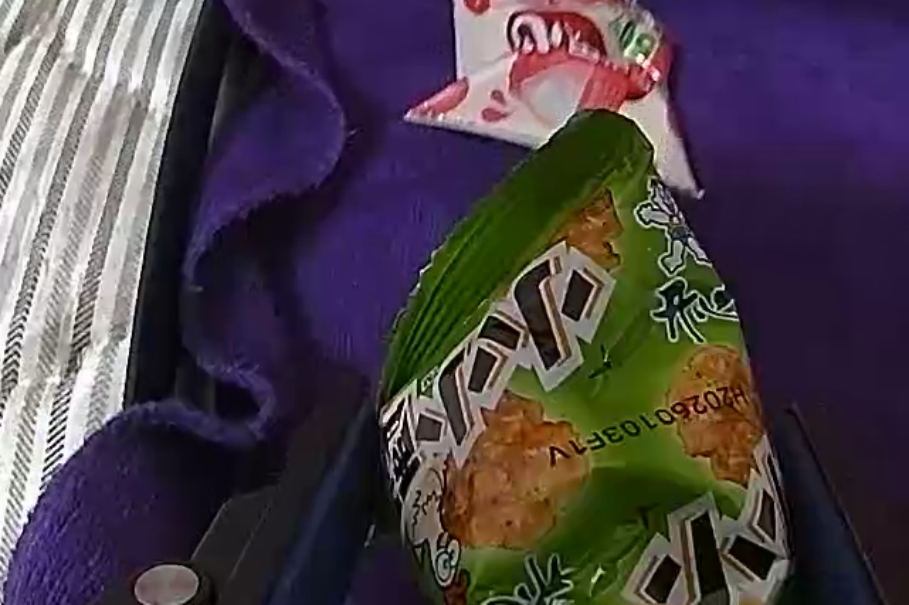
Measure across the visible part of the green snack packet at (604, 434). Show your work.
Actual span ≈ 4.6 cm
Opposite edges: (388, 482), (758, 400)
Apparent span = √((758 − 388)² + (482 − 400)²) = 379 px
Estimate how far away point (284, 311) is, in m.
0.170
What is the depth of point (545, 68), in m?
0.199
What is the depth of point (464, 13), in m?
0.214
